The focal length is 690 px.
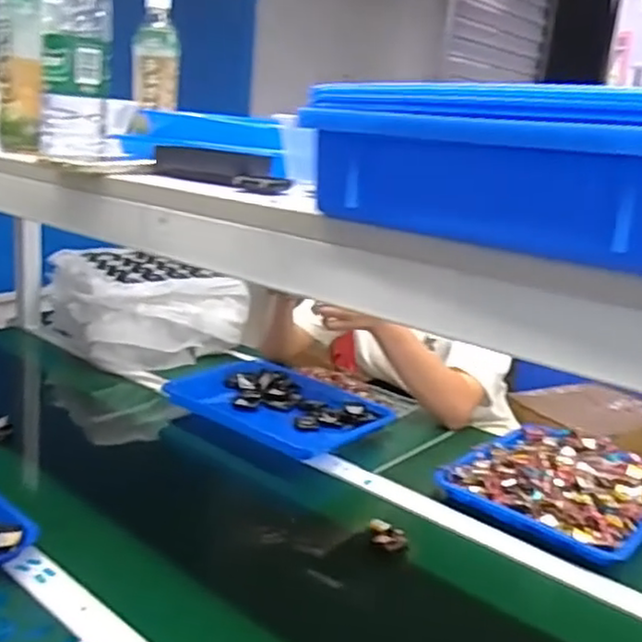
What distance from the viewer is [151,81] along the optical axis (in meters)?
0.93

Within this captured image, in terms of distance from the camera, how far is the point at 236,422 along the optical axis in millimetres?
1055

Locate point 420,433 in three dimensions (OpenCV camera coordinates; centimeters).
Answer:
(15.9, 18.3, 113.9)

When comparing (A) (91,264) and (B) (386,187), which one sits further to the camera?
(A) (91,264)

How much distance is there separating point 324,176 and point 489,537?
61.3 cm

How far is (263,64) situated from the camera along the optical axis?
7.856ft

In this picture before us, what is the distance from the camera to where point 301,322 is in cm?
133.5

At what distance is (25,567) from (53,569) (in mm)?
32

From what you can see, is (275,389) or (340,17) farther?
(340,17)

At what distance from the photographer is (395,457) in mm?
1042

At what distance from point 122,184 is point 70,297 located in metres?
0.82

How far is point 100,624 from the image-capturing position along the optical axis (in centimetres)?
63.7

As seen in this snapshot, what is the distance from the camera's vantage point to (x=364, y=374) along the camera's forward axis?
1.39m

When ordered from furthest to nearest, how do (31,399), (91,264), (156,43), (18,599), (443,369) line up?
1. (31,399)
2. (91,264)
3. (443,369)
4. (156,43)
5. (18,599)

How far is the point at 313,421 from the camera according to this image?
1060mm

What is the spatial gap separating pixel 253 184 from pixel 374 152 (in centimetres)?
15.5

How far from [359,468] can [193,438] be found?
0.28m

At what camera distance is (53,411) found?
146.0cm

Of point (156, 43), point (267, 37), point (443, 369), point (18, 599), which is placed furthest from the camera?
point (267, 37)

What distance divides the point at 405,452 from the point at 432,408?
0.303 ft

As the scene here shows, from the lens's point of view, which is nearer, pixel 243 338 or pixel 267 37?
pixel 243 338

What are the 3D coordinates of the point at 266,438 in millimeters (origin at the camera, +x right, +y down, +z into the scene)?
(-80, 170, 1001)

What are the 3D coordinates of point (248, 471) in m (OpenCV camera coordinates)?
(-0.109, 0.225, 1.032)
